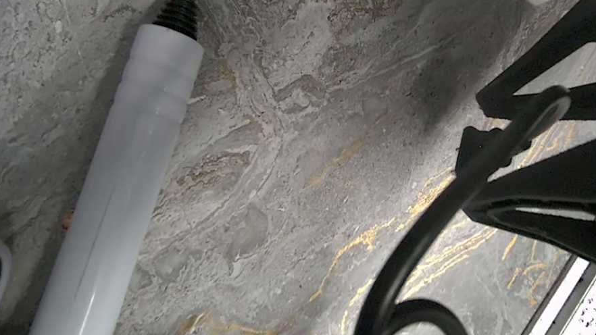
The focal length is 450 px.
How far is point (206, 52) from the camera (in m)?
0.258
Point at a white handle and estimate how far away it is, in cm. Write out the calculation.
Pixel: (80, 307)
Opposite edges: (76, 205), (145, 230)
Size in pixels = √((145 − 76)² + (230 − 205)²) = 73 px
True size ≈ 3.3 cm
Distance from the camera = focal length × true size / size in pixels = 450 × 3.3 / 73 = 20.3 cm
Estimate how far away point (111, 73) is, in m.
0.248
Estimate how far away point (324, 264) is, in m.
0.264
